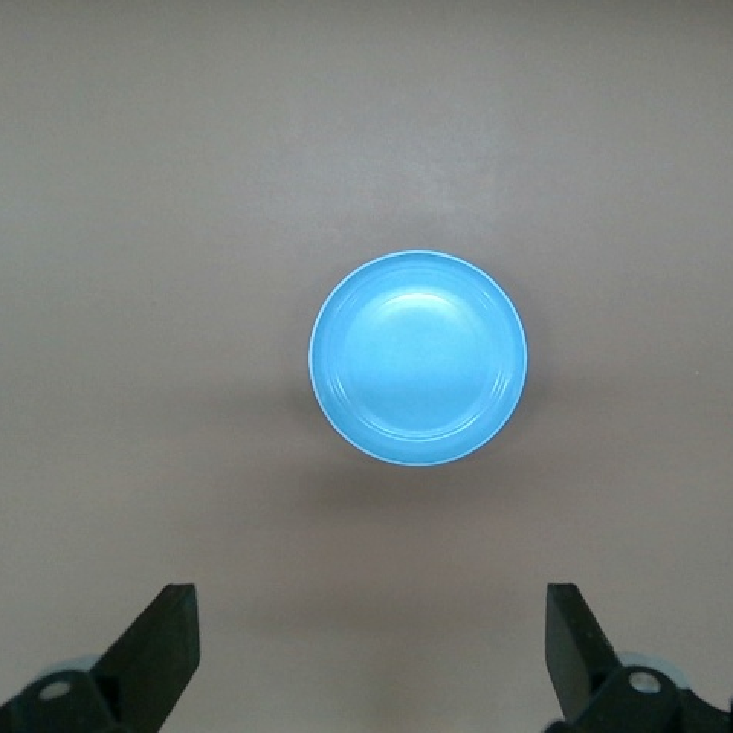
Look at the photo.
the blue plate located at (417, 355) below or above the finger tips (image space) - Above
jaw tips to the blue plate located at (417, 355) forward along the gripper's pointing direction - 15.6 inches
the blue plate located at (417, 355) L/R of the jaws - Right
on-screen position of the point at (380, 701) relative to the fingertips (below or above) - Below
